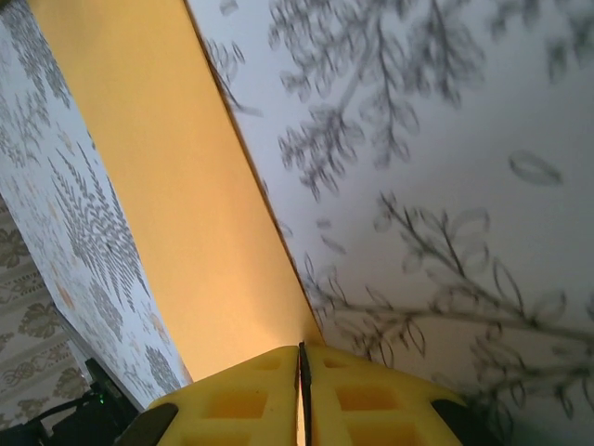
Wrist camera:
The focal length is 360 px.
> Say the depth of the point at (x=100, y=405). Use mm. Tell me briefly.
404 millimeters or so.
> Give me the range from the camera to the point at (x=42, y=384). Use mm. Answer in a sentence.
Its depth is about 643 millimeters.
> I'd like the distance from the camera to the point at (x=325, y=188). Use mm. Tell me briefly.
About 68 millimeters.
